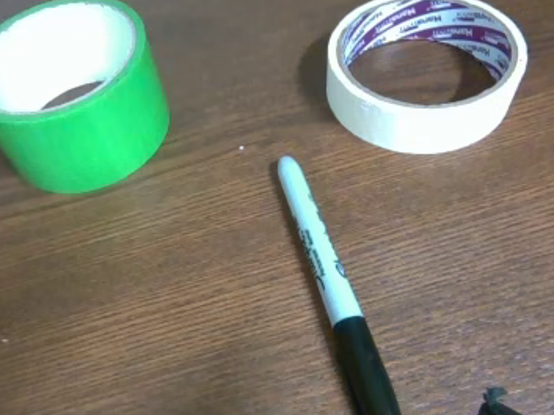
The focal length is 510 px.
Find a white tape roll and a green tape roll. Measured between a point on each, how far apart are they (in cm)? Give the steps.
White tape roll: pixel (441, 18), depth ≈ 26.4 cm
Green tape roll: pixel (68, 44), depth ≈ 27.3 cm
Offset in the image plane ≈ 19.8 cm
Depth offset = 27.3 - 26.4 = 0.9 cm
Straight-line distance = √(offset in the image plane² + depth offset²) = √(19.8² + 0.9²) = 19.8 cm
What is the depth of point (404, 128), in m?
0.229
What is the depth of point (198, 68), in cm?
29.4
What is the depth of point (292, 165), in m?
0.235
